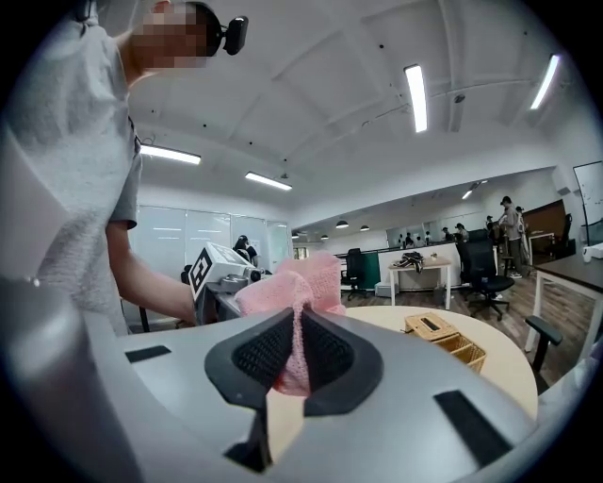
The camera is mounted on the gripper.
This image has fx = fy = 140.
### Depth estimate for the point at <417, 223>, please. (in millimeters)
4571 millimeters

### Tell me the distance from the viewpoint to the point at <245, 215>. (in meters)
3.899 meters

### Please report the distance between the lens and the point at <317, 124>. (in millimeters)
2499 millimeters

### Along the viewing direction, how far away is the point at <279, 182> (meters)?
3.102 meters

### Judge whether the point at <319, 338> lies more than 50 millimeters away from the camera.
yep

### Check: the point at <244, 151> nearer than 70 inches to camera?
nope

